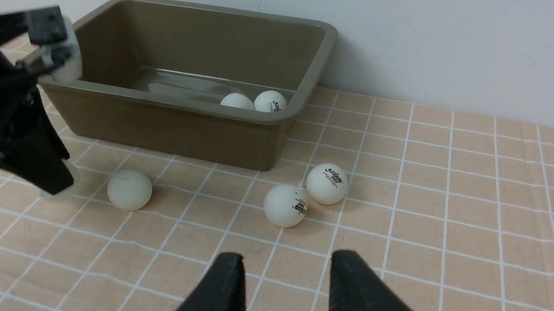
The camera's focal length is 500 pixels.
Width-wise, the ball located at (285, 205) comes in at 40 mm.
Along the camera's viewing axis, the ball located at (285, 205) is 443 mm out.
